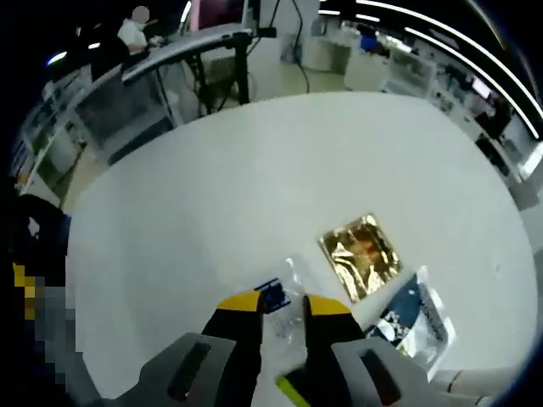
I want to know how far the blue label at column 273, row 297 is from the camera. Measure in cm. I'd say 11.9 cm.
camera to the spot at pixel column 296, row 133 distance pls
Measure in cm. Somewhere near 22.1 cm.
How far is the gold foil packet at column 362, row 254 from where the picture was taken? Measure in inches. 5.5 in.
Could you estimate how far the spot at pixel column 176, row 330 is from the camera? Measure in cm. I'd say 10.0 cm.
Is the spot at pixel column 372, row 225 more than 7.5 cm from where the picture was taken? yes
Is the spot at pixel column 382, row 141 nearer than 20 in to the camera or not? yes
